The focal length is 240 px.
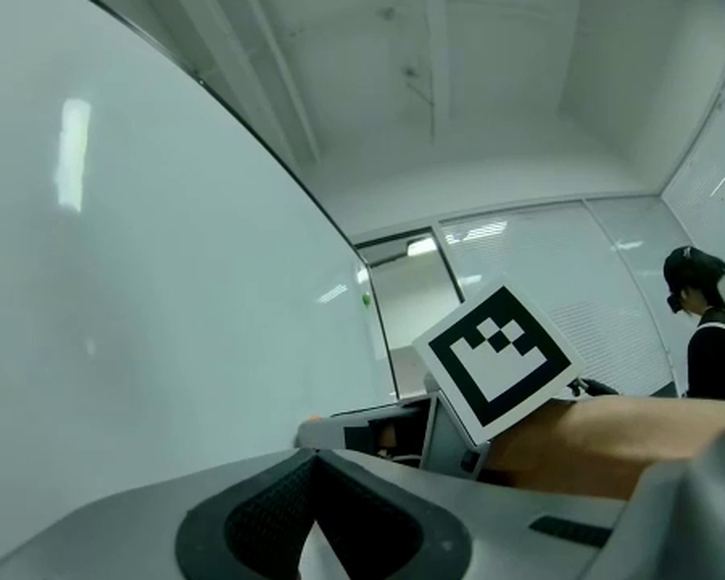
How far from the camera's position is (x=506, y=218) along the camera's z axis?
152.9cm

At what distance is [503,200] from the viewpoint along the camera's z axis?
1611mm

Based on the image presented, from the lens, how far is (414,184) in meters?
1.760

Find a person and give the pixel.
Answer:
(704, 332)

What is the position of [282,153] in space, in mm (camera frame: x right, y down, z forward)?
(-599, -1129, 1825)

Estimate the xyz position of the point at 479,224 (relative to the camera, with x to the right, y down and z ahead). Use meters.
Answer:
(0.741, -0.421, 1.532)

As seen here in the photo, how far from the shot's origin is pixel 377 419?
138 millimetres

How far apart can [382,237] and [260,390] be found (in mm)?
1465

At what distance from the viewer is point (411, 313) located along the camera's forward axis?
289.9cm

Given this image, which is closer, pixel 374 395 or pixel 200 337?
pixel 200 337

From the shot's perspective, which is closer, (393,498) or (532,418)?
(393,498)

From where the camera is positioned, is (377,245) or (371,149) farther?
(371,149)

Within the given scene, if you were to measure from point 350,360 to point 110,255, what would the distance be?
315mm

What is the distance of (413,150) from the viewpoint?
195.1 cm

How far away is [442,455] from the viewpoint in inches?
4.21

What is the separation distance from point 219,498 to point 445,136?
2.522 m

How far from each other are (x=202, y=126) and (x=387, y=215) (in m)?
1.512

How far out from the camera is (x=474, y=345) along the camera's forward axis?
119 mm
